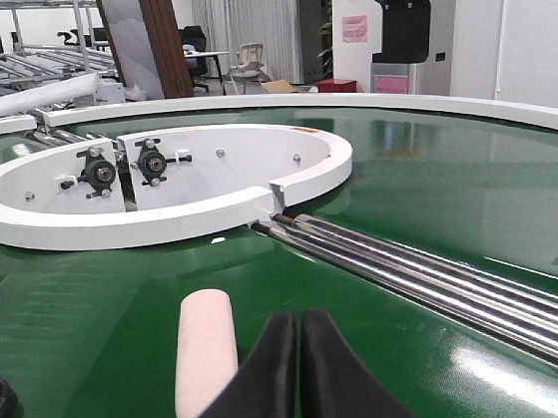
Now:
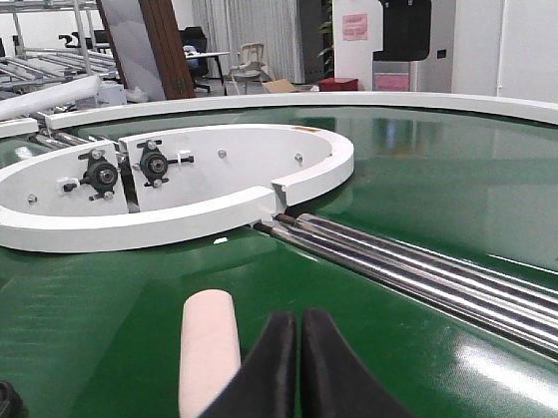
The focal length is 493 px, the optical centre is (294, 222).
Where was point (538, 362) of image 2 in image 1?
[533, 365]
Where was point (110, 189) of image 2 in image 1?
[107, 187]
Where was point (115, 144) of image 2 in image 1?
[113, 142]
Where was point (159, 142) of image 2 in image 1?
[157, 140]
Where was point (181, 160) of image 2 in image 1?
[179, 159]
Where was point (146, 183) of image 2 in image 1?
[143, 181]
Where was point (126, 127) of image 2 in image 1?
[124, 125]
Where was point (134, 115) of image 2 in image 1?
[132, 113]
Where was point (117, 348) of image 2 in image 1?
[113, 346]
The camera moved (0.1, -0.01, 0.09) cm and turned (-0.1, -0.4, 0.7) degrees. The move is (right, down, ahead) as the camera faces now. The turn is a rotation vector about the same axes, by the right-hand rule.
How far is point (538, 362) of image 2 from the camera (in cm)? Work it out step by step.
In image 1: (533, 365)
Lens distortion: small
Corrected for the turn = (533, 365) rotated by (0.1, 0.4, -0.7) degrees = (539, 362)
Shift in x = 539 - 538 = 1 px, too small to triangulate
Depth ≈ 36.8 cm
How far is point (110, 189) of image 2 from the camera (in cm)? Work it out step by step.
In image 1: (107, 187)
Lens distortion: small
Corrected for the turn = (107, 187) rotated by (0.1, 0.4, -0.7) degrees = (110, 188)
Shift in y = 188 - 189 = -1 px, too small to triangulate
Depth ≈ 103.1 cm
